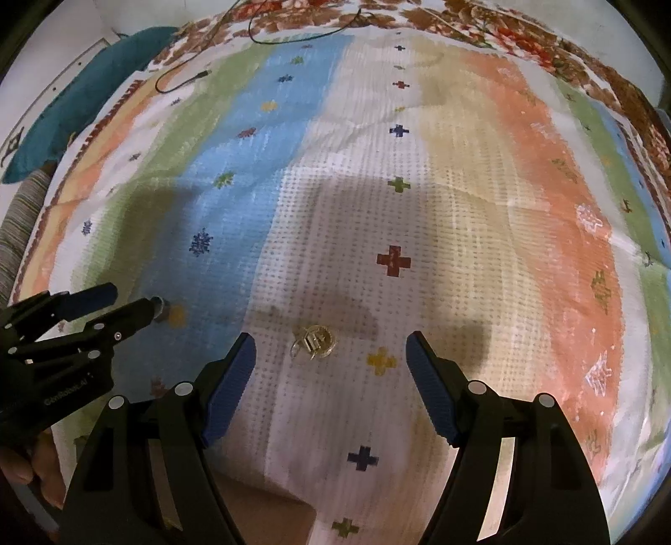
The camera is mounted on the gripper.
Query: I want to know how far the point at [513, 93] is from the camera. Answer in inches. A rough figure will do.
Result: About 9 in from the camera.
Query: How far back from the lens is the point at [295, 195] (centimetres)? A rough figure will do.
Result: It's roughly 17 cm from the lens.
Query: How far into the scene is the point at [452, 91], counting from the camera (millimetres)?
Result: The camera is 207 mm from the point at [452, 91].
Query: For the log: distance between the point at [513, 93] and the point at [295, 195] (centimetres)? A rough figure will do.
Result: It's about 33 cm.
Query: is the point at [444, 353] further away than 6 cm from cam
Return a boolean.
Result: true
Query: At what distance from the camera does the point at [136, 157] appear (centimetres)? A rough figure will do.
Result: 23 cm from the camera.
